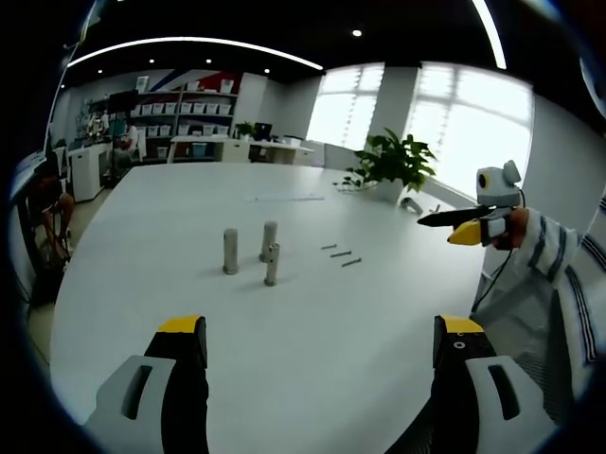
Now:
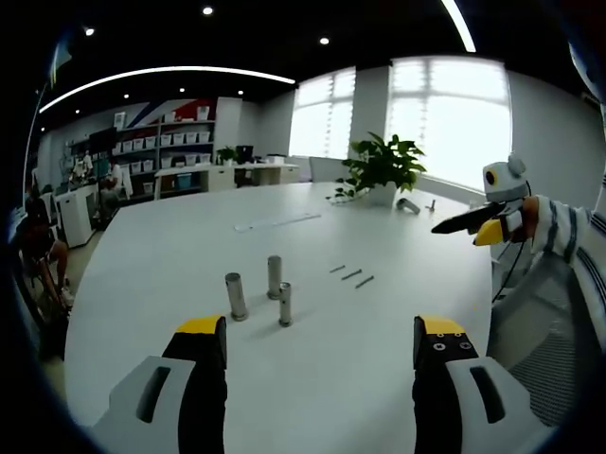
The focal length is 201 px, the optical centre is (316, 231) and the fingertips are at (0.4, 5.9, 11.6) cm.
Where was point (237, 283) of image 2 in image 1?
[233, 238]
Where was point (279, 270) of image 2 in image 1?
[274, 236]
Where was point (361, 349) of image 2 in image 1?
[335, 319]
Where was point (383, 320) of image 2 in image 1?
[362, 298]
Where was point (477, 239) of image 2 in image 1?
[452, 236]
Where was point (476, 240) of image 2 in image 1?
[451, 237]
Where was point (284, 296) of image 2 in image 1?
[272, 256]
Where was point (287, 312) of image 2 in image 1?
[273, 273]
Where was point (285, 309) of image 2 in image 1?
[271, 269]
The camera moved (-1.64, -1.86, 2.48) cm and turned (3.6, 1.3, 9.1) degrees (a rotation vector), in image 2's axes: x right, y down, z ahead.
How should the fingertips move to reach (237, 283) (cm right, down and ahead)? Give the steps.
Same point in image 1: (233, 238)
Lens distortion: too large to triangulate
Estimated depth ~ 21.5 cm
Right of the camera ~ -9.3 cm
Down from the camera ~ 6.1 cm
From the fingertips = (right, down, depth) - fingertips = (-9.3, 6.1, 21.5) - (0.4, 5.9, 11.6) = (-9.7, 0.2, 9.9) cm
Is that point where the fingertips would close? no
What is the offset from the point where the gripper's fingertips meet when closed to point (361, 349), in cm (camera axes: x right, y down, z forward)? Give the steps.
Same point in image 1: (335, 319)
Lens distortion: too large to triangulate
Estimated depth ~ 20.7 cm
Right of the camera ~ 5.4 cm
Down from the camera ~ 14.3 cm
From the fingertips = (right, down, depth) - fingertips = (5.4, 14.3, 20.7) - (0.4, 5.9, 11.6) = (5.0, 8.4, 9.1) cm
Is that point where the fingertips would close? no
